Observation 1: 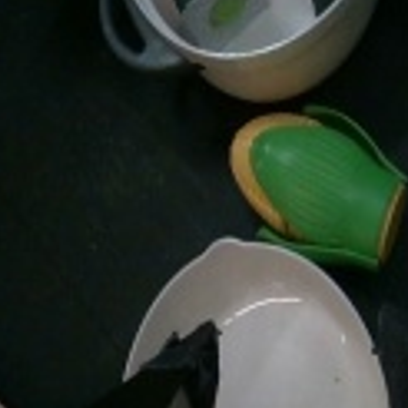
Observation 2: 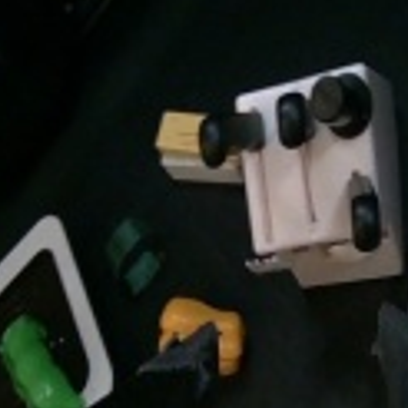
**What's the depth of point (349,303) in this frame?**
Roughly 343mm.

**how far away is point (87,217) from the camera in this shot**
Roughly 493mm.

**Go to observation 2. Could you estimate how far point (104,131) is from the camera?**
Roughly 521mm.

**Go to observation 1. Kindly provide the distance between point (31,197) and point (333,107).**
Roughly 156mm.

